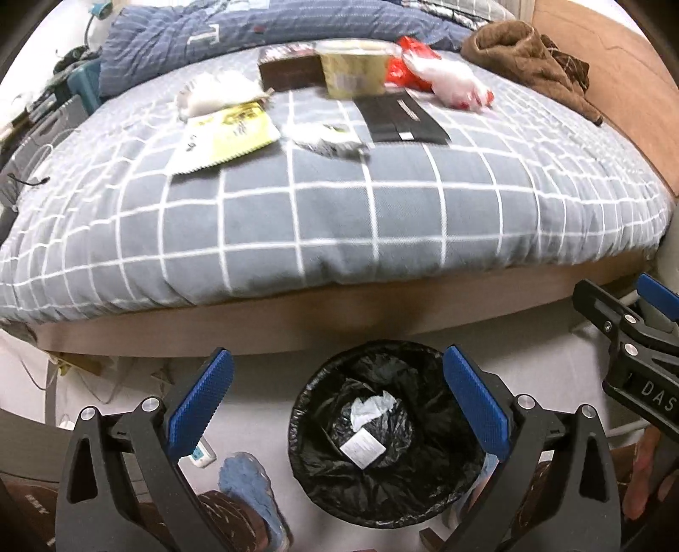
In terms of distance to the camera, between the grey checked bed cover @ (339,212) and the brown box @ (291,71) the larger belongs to the brown box.
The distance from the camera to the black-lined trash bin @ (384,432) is 0.489 m.
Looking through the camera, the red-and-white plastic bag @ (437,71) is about 0.192 m away.
